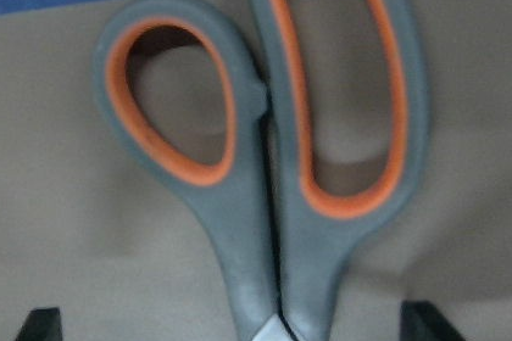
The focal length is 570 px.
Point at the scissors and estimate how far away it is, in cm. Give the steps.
Position in the image: (284, 306)
Edges: (195, 215), (425, 95)
Span in the image = √((425 - 195)² + (215 - 95)²) = 259 px
Physical span ≈ 6.3 cm
Depth = focal length · physical span / span in the image = 570 · 6.3 / 259 = 13.9 cm
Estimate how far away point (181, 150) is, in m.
0.150
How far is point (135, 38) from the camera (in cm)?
14.4
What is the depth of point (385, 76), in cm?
13.4
